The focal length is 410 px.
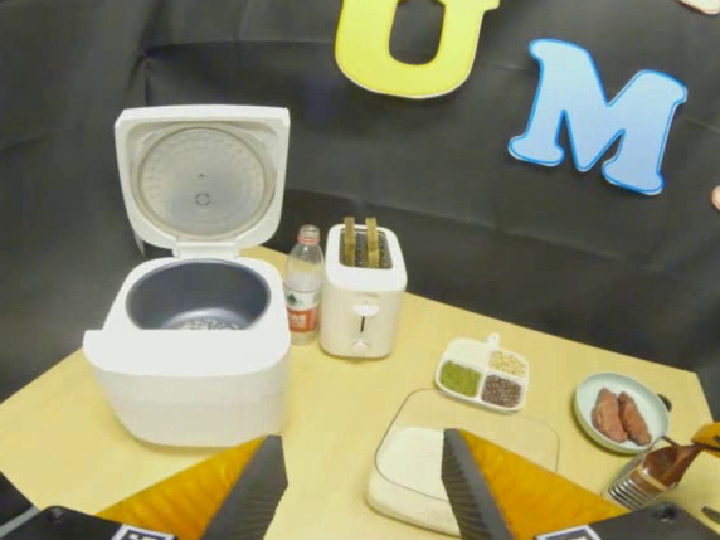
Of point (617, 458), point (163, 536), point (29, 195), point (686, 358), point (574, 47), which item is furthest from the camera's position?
point (686, 358)

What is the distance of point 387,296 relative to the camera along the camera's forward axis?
641 mm

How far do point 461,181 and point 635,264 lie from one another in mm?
468

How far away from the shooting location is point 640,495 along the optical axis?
0.370 meters

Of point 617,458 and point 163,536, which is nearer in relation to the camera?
point 163,536

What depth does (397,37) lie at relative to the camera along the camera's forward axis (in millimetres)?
717

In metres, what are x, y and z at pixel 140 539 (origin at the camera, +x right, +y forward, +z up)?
(-0.051, 0.061, -0.070)

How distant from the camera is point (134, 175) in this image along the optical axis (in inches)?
20.78

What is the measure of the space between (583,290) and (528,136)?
1.406 ft

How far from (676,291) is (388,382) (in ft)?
2.432

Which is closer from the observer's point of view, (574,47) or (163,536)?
(163,536)

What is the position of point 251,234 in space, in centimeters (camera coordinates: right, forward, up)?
(-17.8, 63.6, 6.5)

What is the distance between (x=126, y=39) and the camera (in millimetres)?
769

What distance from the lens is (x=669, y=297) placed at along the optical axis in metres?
0.766

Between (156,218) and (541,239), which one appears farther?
(541,239)

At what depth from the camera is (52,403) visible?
47.3cm

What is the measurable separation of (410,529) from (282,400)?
25.5cm

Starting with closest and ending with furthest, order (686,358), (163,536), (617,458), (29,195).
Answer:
(163,536) < (617,458) < (29,195) < (686,358)

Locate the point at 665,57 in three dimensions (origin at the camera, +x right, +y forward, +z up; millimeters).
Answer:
(623, 524, 496)

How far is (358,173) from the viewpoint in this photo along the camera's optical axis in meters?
0.898

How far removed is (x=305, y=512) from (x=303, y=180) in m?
0.795

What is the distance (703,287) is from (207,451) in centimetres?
110.9

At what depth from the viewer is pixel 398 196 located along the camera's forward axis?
897 mm
